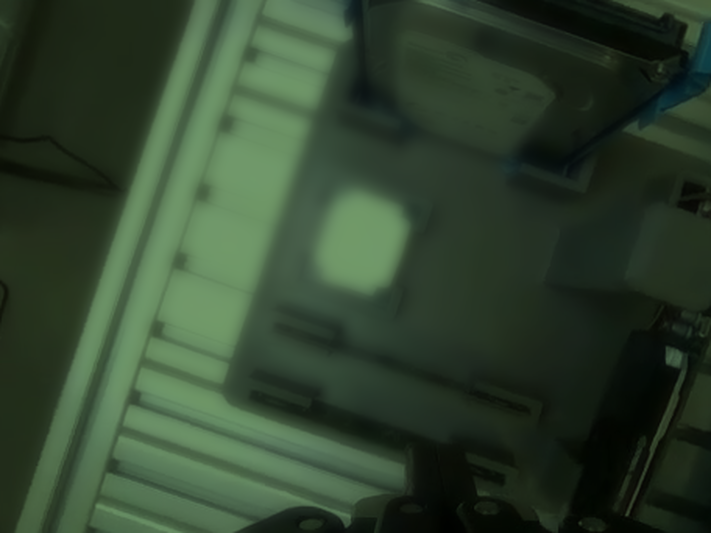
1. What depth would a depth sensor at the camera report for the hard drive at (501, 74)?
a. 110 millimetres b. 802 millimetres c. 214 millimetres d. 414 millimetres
c
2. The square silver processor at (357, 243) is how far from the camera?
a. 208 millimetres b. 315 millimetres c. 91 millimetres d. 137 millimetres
b
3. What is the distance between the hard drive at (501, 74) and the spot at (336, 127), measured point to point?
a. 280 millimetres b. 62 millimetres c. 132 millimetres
c
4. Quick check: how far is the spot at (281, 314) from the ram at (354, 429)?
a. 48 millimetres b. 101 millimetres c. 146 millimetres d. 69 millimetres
d
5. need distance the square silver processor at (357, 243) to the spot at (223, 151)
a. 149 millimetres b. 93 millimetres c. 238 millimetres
b
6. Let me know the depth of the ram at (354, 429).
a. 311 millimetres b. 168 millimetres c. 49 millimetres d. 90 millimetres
a
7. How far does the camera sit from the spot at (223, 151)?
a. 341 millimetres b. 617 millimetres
a
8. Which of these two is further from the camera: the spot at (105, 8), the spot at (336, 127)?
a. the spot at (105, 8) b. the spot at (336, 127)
a
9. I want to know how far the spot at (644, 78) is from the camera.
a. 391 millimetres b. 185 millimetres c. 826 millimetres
b
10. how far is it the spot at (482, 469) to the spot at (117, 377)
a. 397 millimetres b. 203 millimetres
b
